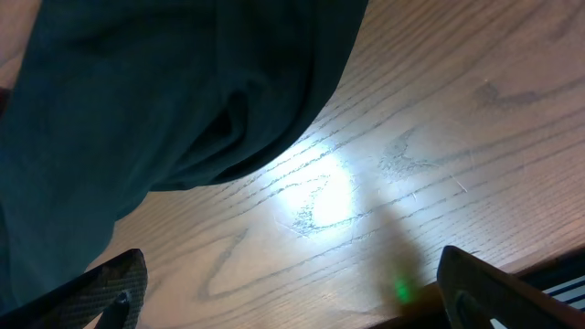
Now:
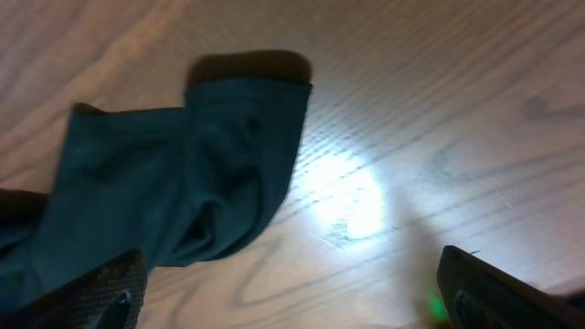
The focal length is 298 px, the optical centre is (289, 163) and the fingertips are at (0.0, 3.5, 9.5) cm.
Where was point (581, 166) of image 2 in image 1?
[528, 151]
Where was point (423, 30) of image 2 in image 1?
[383, 15]
